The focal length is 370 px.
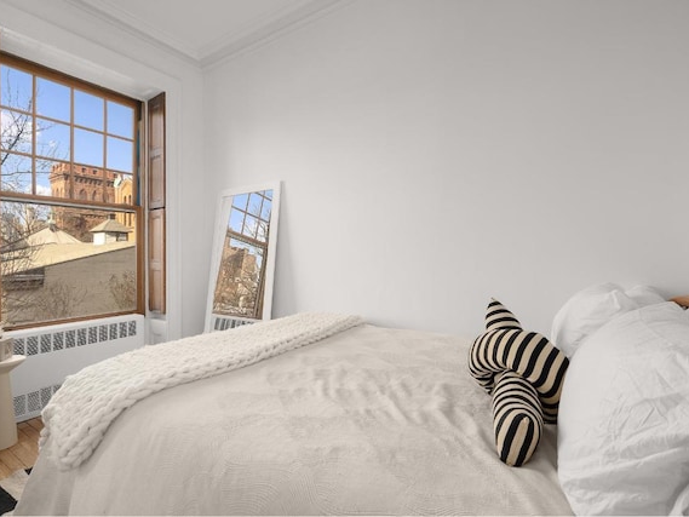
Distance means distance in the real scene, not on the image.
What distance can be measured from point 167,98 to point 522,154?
9.63 ft

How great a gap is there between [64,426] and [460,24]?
9.01ft

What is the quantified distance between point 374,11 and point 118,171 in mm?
2478

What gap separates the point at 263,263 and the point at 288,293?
1.09ft

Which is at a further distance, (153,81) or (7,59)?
(153,81)

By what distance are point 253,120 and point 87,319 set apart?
84.5 inches

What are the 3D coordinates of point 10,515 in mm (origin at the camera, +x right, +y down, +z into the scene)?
(-1409, 1082, 1535)

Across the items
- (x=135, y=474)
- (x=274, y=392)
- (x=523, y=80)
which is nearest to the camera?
(x=135, y=474)

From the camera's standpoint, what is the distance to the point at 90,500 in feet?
3.38

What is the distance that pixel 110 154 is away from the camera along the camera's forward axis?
316cm

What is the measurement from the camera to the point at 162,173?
3.25 metres

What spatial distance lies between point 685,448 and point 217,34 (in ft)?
12.2

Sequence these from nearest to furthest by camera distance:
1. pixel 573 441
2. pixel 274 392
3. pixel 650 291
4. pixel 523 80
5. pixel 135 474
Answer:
1. pixel 573 441
2. pixel 135 474
3. pixel 274 392
4. pixel 650 291
5. pixel 523 80

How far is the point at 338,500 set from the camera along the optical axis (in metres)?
0.74

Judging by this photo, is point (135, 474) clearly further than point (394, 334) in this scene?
No

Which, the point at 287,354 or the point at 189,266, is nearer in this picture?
the point at 287,354

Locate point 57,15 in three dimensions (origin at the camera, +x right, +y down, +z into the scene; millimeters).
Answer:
(-2036, -1725, 2589)

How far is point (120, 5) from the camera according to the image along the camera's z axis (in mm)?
2746

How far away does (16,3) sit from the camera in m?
2.38

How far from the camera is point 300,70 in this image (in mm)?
2920

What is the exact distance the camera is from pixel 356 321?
2.32 meters

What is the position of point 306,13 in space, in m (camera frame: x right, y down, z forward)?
(-0.29, -1.86, 2.82)

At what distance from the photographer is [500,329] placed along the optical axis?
122cm
